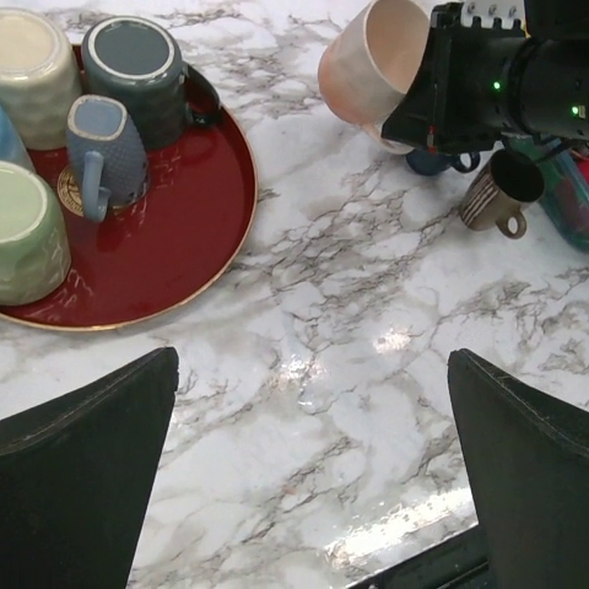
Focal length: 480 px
gripper tip distance to the handle at [96, 196]: 33.2 centimeters
gripper tip distance to the red tray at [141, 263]: 34.7 centimeters
gripper tip distance to the small grey mug at [106, 152]: 33.2 centimeters
gripper tip distance to the blue-grey mug at [134, 64]: 38.4 centimeters
gripper tip distance to the pink mug at [368, 70]: 32.3 centimeters
gripper tip distance to the green cup at [3, 246]: 29.3 centimeters
